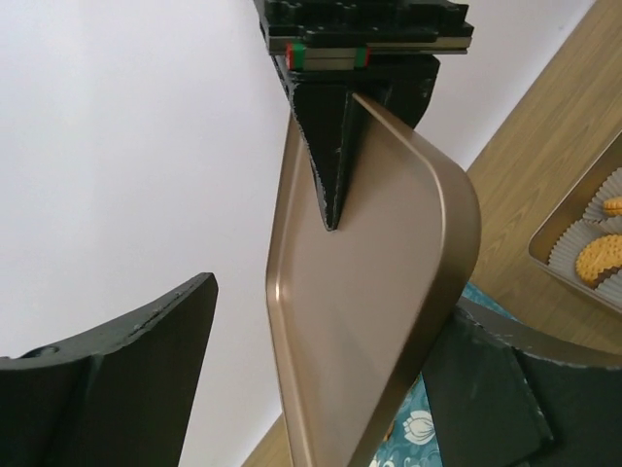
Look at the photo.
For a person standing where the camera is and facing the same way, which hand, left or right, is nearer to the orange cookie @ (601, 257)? Right.
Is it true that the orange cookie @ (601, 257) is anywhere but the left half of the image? Yes.
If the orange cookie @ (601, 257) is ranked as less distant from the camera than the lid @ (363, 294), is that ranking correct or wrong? Wrong.
